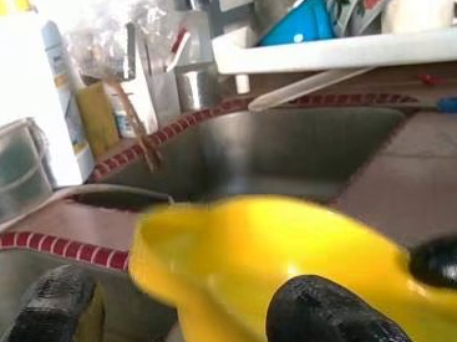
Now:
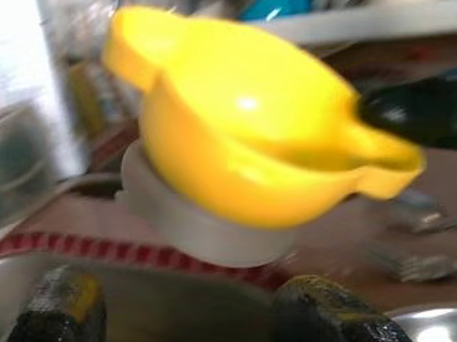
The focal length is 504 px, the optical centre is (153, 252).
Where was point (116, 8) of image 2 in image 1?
[127, 33]
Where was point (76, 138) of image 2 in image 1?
[77, 151]
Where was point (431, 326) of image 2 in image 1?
hidden
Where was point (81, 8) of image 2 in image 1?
[95, 34]
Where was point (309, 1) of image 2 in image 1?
[331, 26]
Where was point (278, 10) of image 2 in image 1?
[300, 37]
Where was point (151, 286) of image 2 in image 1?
[109, 286]
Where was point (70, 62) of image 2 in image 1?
[87, 82]
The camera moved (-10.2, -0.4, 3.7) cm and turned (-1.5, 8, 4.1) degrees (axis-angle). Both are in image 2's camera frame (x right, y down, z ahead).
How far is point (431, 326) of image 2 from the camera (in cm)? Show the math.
Match in image 1: hidden, so can't triangulate
Depth ≈ 23.8 cm
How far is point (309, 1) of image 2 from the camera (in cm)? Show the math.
Match in image 1: (331, 26)
Lens distortion: small
Corrected for the turn = (331, 26) rotated by (1.5, -8, -4.1) degrees = (240, 9)
Disparity in x = 240 − 309 = -69 px
Pixels from centre = 240 − 153 = 87 px
Depth = (focal length × move right − pixels from centre × move ahead) / disparity = (504 × (-10.2) − 87 × 3.7) / (-69) = (-5140.8 − 321.9) / (-69) = -5462.7 / (-69) = 79.2 cm
